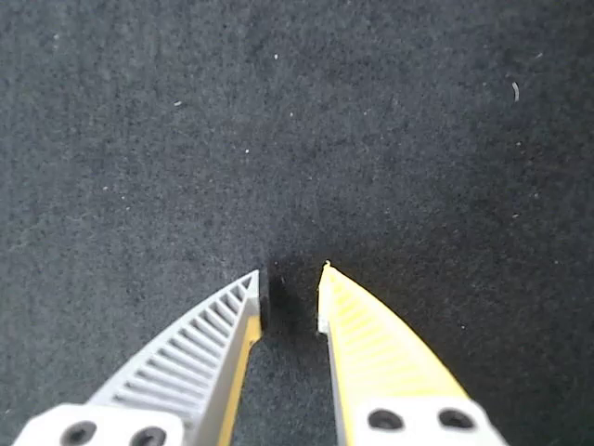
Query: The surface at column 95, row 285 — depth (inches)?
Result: Approx. 5.1 inches.
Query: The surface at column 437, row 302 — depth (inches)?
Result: Approx. 4.7 inches.
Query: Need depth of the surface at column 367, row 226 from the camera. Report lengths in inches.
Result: Approx. 4.7 inches.
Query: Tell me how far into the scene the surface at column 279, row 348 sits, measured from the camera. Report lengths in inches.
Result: Approx. 5.0 inches.
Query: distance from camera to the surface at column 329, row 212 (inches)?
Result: Approx. 4.8 inches.
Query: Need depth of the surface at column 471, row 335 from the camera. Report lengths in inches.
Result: Approx. 4.7 inches.
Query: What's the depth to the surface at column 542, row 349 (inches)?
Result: Approx. 4.6 inches.
